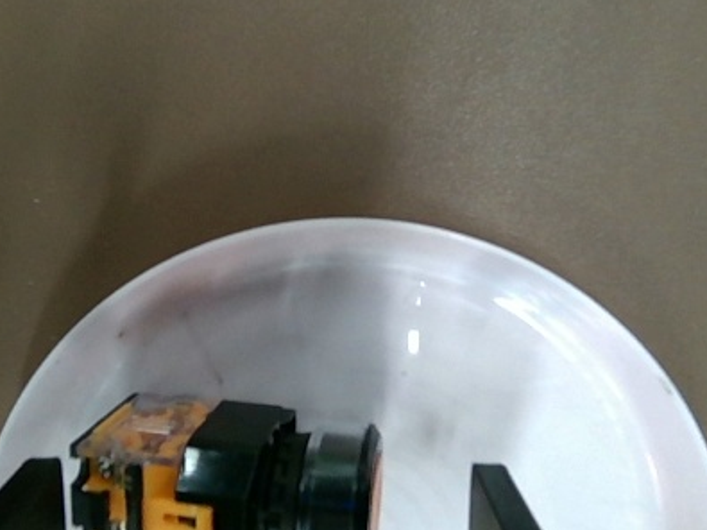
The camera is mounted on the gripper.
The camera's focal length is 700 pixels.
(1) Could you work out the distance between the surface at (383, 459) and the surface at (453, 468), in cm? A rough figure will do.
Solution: 2
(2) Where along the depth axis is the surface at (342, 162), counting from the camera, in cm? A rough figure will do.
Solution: 17
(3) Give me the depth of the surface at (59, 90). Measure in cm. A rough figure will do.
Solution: 17
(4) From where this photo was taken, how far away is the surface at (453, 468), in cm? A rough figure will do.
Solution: 18
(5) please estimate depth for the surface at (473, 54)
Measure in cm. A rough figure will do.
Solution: 17
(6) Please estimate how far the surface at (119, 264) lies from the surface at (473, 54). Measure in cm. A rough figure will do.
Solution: 10
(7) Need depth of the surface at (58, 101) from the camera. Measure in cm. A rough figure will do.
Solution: 17
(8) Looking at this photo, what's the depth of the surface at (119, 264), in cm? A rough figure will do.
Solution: 18
